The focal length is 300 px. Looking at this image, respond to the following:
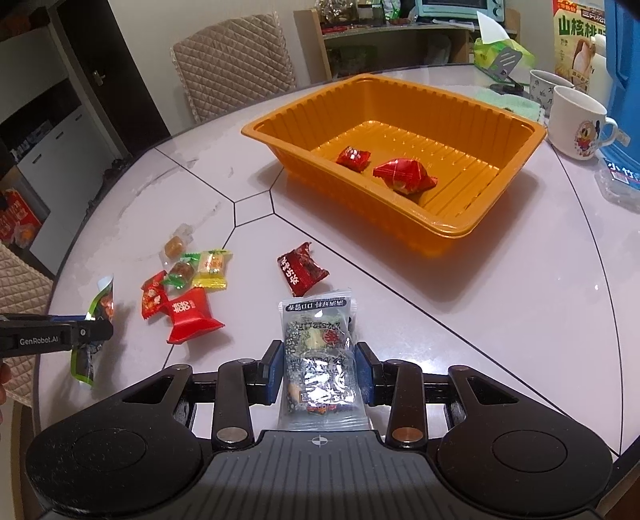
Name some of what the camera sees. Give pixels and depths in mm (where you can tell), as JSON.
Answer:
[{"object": "small red candy", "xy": [151, 298], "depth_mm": 255}, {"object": "clear-wrapped brown sweet", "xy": [174, 246]}, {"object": "orange tray", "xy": [472, 224], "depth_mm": 163}, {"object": "green tissue pack", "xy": [525, 60]}, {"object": "dark red packet", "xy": [300, 272], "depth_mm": 238}, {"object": "red pack", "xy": [190, 316], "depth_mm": 216}]

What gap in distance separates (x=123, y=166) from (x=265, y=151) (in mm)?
2853

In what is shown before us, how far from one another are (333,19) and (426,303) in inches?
46.63

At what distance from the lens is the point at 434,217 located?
17.2 cm

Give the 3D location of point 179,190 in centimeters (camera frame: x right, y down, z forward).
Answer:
(-20.4, -12.6, 39.1)

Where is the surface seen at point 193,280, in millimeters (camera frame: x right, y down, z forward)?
(-117, 3, 260)

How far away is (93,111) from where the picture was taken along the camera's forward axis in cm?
195.1

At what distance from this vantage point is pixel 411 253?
0.244 metres

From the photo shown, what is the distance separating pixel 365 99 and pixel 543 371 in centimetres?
39.6

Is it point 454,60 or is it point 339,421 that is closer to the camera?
point 339,421

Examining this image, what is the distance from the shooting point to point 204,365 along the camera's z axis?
22.2 cm

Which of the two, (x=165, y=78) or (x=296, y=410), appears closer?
(x=296, y=410)

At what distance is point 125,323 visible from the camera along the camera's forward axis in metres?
0.267

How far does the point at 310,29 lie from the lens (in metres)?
0.792

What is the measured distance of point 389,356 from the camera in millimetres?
199

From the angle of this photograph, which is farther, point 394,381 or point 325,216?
point 325,216

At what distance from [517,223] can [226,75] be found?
1.134 meters

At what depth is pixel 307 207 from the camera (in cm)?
30.4
